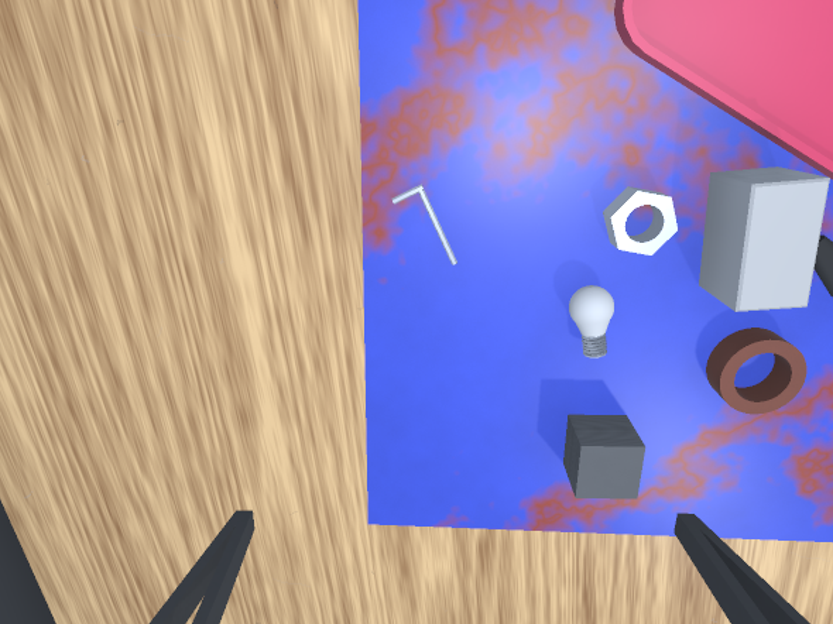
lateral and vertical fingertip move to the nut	right by 4.9 in; up by 0.4 in
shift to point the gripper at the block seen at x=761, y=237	right by 6.3 in; up by 0.6 in
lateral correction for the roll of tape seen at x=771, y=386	right by 8.3 in
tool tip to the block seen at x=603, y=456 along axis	8.6 in
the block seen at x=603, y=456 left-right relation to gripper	right
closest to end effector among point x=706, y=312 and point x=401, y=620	point x=706, y=312
